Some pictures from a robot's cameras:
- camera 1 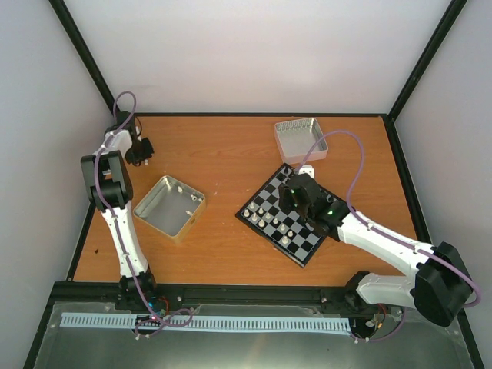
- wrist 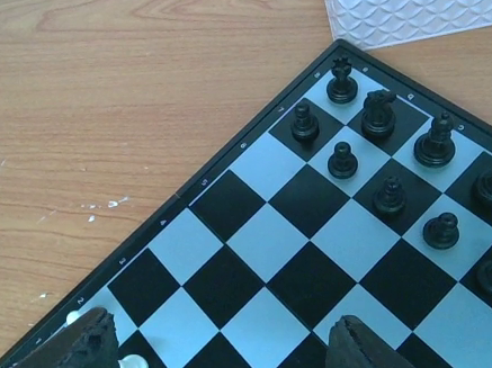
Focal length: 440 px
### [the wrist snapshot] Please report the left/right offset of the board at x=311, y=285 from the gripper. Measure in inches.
right: 1.7

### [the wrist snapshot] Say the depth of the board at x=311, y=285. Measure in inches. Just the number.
8.6

